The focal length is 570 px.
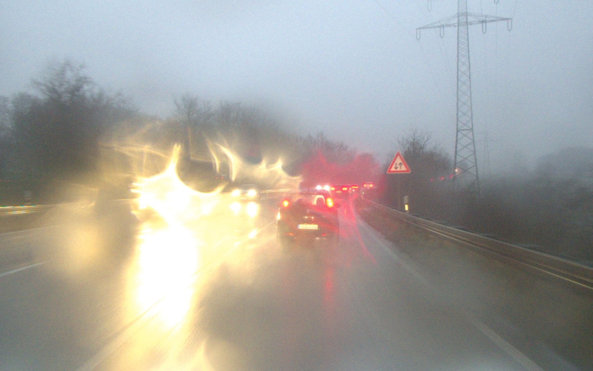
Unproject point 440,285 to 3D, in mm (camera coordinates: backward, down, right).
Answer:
(-9007, 1526, 2308)

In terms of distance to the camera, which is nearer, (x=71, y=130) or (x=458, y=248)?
(x=458, y=248)

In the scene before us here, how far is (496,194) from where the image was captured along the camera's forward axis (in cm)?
1968

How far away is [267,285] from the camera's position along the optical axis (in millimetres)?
7967

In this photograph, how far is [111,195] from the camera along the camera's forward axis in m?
29.5

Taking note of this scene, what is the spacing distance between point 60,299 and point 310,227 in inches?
283

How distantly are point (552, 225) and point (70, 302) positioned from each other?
12267 mm

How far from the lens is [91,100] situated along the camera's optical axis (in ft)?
121

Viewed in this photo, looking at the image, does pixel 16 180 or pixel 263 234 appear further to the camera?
pixel 16 180

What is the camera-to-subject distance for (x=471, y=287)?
8633mm

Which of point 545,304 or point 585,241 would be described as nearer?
point 545,304

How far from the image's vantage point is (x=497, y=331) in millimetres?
6054

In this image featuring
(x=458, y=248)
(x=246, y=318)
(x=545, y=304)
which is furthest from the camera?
(x=458, y=248)

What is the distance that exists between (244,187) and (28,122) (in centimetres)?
1862

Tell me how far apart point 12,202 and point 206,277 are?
13.7m

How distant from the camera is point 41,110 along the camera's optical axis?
38245 mm

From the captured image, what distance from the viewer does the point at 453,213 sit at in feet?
82.8

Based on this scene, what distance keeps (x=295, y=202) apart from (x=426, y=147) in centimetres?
796

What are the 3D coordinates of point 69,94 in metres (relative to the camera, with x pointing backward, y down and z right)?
(-36.69, -5.56, -14.62)

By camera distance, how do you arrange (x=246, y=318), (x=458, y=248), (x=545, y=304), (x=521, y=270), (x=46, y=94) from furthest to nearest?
(x=46, y=94)
(x=458, y=248)
(x=521, y=270)
(x=545, y=304)
(x=246, y=318)

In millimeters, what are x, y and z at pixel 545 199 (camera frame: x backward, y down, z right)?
(-15795, 375, 6999)

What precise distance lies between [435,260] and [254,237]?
4.55 metres

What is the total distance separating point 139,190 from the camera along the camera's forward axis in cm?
3378
